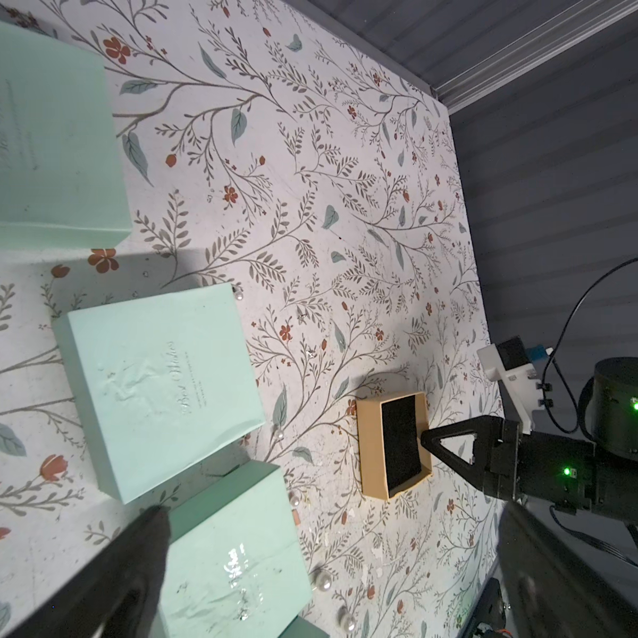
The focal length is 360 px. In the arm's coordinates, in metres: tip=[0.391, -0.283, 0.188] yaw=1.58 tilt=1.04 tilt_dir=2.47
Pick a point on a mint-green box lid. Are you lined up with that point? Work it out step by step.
Mint-green box lid: pixel (156, 360)
Where the gripper would land if lowered vertically: (141, 474)
Offset right in the picture ≈ 0.001 m
Offset up in the picture ≈ 0.055 m
Picture right, in the arm's axes = (cos(yaw), sin(yaw)) = (cos(1.58), sin(1.58)) = (-0.009, 1.000)
Picture up, in the arm's axes = (-sin(yaw), cos(yaw)) = (-1.000, -0.009)
Move = offset right × picture right + offset up × picture up = 0.001 × (-0.009, 1.000) + 0.055 × (-1.000, -0.009) = (-0.055, 0.001) m
New position = tip + move = (0.391, -0.283) + (-0.055, 0.001) = (0.336, -0.282) m
Length of the move = √((-0.055)² + 0.001²) = 0.055 m
Lined up (within 0.02 m)? 0.055 ≥ 0.02, so no
